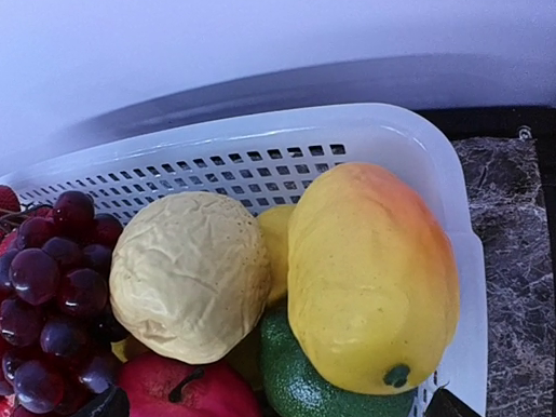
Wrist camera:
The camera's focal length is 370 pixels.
Work out how far pixel (x=465, y=348) is from the camera's viewpoint. A rough figure will do. Answer in a sentence.
From where the picture was taken, pixel (x=465, y=348) is about 12 centimeters away.

how far away is pixel (x=222, y=347) from the camera in this shot
A rough figure will do. Answer in a sentence.
Pixel (x=222, y=347) sits 13 centimeters from the camera.

Distance of pixel (x=435, y=403) from camera < 20 centimeters?
yes

How far from the camera would you say pixel (x=464, y=120) is? A rough figure will do. Answer in a sentence.
The z-distance from the camera to pixel (x=464, y=120) is 26 centimeters.

Pixel (x=360, y=52) — depth? A rough figure will do. Answer in a sentence.
The depth of pixel (x=360, y=52) is 22 centimeters.

how far away is pixel (x=222, y=347) from pixel (x=394, y=58)
A rough figure will do. Answer in a sentence.
Measured point to point, pixel (x=394, y=58) and pixel (x=222, y=347) are 20 centimeters apart.

If I drew a straight line from pixel (x=464, y=120) to pixel (x=465, y=348), how long would it be? A rough figure will do. Answer in a sentence.
Pixel (x=464, y=120) and pixel (x=465, y=348) are 20 centimeters apart.

I need to know if pixel (x=488, y=39) is closer than 30 centimeters to the camera.
yes

